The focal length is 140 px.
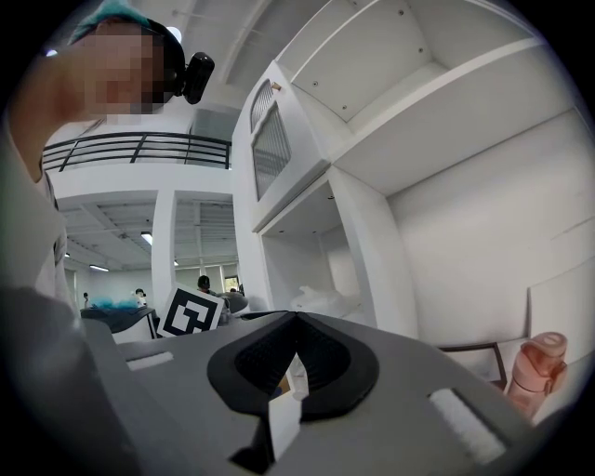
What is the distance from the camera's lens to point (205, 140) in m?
1.987

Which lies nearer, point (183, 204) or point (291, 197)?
point (291, 197)

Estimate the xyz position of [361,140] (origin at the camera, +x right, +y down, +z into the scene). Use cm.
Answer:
(7.9, -12.4, 14.7)

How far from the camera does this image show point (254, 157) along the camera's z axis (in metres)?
0.411

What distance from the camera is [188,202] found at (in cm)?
181.7

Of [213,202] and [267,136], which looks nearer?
[267,136]

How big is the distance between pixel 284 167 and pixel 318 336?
0.269 metres

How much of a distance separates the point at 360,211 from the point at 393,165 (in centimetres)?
11.8

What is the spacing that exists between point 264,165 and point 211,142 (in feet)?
9.180

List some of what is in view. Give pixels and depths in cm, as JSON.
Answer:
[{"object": "pack", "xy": [321, 299], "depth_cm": 25.5}]

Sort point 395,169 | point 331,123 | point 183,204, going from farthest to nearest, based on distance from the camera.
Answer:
point 183,204 > point 331,123 > point 395,169

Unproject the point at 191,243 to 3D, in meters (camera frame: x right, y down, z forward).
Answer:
(-2.812, 0.112, 3.158)

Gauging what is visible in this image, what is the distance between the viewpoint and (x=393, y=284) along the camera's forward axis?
0.195m

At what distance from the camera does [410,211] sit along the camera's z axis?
0.290 m

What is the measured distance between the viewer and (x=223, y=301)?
0.144 m

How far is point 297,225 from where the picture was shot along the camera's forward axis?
370 mm

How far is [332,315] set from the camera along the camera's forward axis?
0.243 metres

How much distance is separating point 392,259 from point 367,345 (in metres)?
0.212
